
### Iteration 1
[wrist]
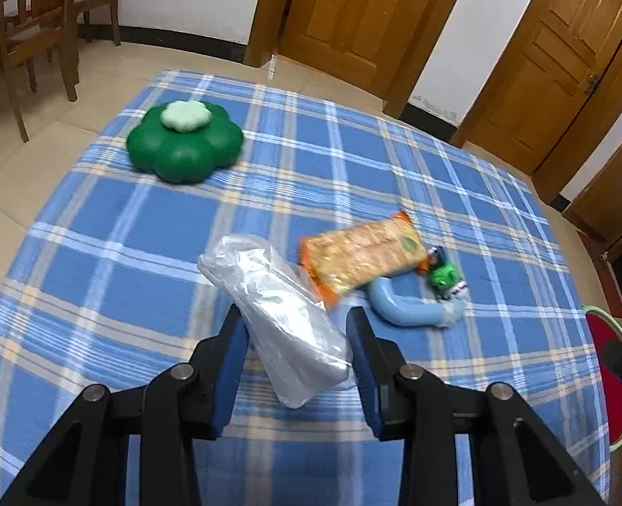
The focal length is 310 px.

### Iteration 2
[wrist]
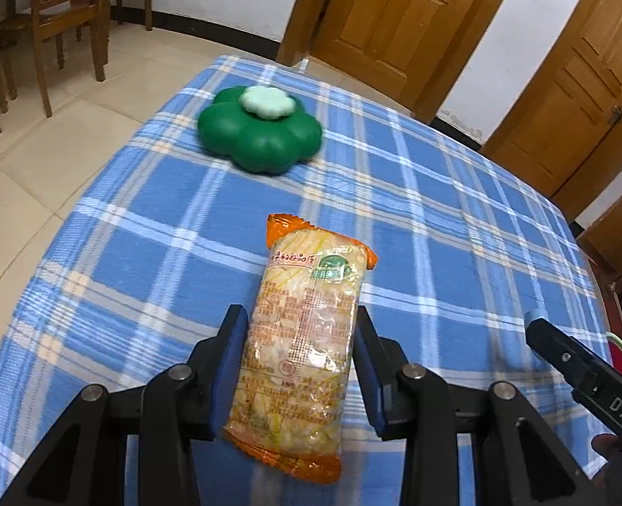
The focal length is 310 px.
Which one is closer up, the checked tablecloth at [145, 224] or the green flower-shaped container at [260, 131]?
the checked tablecloth
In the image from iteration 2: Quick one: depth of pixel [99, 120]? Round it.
about 93 cm
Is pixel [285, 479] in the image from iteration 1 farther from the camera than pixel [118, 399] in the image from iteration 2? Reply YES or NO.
YES
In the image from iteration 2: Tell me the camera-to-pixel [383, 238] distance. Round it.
about 21 cm
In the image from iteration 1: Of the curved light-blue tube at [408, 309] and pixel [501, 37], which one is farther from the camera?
pixel [501, 37]
